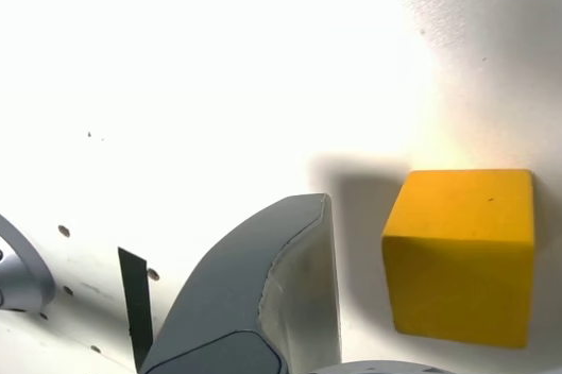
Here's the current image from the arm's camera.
wondering how long the yellow cube at (463, 254) is
(in cm) No need to be exact.

~5 centimeters

Ignore everything else; how wide is the yellow cube at (463, 254) in cm? No need to be exact.

~4 centimeters

how far away is the yellow cube at (463, 254) from the camera in this shot
(in cm) No need to be exact.

~11 centimeters

